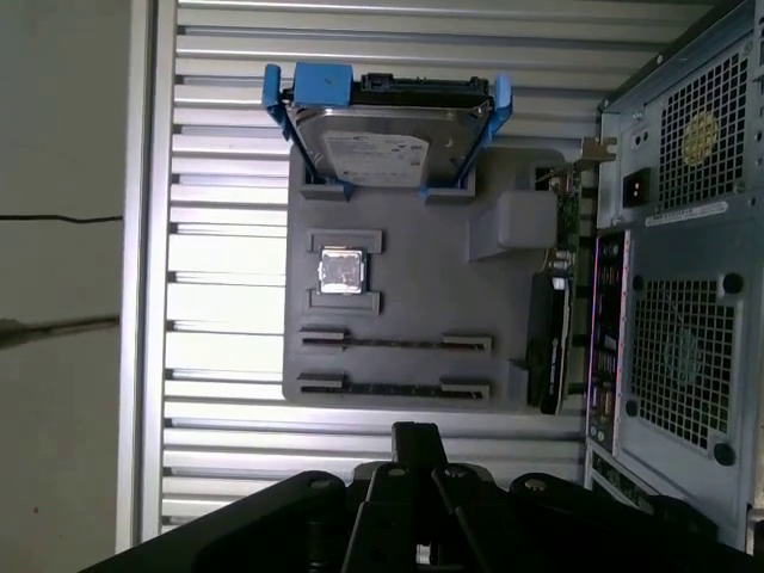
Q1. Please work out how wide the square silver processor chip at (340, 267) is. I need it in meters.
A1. My estimate is 0.03 meters.

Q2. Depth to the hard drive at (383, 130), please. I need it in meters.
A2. 0.24 meters or so.

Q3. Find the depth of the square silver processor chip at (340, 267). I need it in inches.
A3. Approximately 14 inches.

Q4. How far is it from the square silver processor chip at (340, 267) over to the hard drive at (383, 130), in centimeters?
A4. Around 13 centimeters, point to point.

